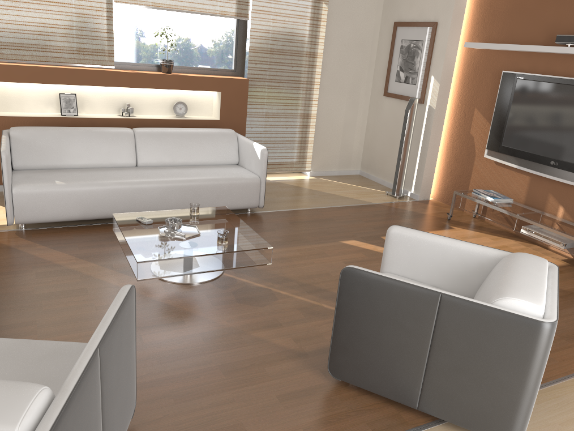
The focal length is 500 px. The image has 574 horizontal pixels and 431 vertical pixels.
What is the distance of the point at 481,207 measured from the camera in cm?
526

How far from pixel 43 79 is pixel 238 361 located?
361 centimetres

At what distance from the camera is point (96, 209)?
166 inches

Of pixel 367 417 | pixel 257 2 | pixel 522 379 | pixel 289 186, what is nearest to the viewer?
pixel 522 379

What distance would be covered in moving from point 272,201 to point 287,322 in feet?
8.09

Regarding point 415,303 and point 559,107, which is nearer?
point 415,303

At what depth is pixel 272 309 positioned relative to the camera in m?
3.20

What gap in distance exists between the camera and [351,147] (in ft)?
22.3

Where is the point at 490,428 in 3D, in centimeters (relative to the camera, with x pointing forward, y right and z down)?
(218, 88, 92)

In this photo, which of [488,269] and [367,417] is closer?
[367,417]

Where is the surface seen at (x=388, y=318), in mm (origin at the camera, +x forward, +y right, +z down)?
(2277, 461, 465)

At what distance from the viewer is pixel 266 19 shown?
5666 millimetres

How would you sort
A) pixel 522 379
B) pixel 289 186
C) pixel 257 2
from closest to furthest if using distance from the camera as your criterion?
1. pixel 522 379
2. pixel 257 2
3. pixel 289 186

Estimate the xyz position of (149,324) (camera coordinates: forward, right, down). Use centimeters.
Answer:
(291, -80, 63)

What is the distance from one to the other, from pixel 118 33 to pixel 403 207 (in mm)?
3591

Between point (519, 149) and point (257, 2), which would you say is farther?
point (257, 2)

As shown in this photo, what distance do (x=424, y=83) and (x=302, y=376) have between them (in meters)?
4.19

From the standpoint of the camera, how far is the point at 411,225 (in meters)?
5.05

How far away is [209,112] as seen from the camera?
232 inches

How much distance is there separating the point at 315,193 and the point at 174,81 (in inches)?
78.4

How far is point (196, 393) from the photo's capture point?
7.81ft

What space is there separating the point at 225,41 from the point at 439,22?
2407 millimetres

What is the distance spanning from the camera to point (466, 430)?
231cm
